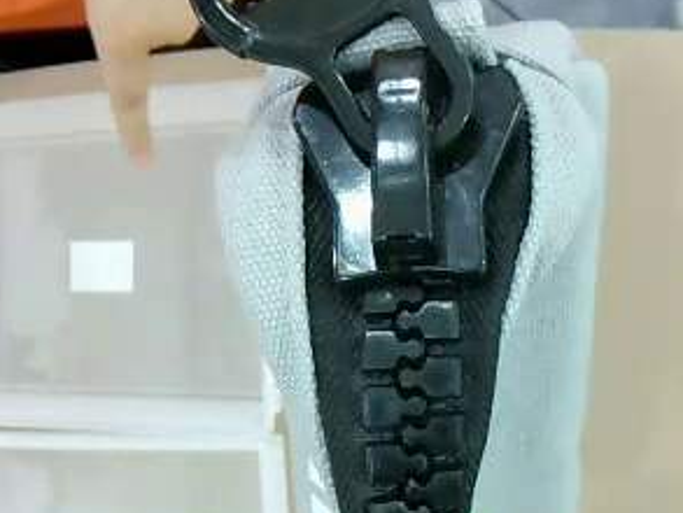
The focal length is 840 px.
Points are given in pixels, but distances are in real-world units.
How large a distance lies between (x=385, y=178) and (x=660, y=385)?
463mm

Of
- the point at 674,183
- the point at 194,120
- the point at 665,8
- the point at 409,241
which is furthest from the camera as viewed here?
the point at 665,8

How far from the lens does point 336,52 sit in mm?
113

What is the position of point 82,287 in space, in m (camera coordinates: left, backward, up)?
(0.187, -0.591, -0.020)

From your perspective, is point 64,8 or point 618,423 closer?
point 618,423

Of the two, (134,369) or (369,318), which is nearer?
(369,318)

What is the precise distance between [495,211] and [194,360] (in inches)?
19.00

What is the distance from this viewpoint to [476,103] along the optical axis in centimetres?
11.5

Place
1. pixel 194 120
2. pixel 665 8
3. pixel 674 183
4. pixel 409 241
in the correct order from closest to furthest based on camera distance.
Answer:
1. pixel 409 241
2. pixel 674 183
3. pixel 194 120
4. pixel 665 8

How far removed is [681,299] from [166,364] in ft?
1.148

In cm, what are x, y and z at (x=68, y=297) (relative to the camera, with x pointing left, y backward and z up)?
(19.8, -59.4, -2.7)

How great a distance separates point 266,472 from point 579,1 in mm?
1191

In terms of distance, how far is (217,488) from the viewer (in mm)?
570

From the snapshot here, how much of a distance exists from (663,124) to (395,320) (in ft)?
1.521

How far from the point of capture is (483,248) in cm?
11.0

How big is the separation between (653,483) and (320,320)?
1.540 feet

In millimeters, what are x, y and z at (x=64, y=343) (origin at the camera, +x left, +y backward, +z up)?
(203, -594, -61)

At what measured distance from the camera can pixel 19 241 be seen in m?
0.602

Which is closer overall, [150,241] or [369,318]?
[369,318]

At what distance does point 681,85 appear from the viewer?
1.688 feet

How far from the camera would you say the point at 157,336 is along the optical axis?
0.579m

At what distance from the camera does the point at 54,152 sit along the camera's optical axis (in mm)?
597

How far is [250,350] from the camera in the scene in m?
0.565
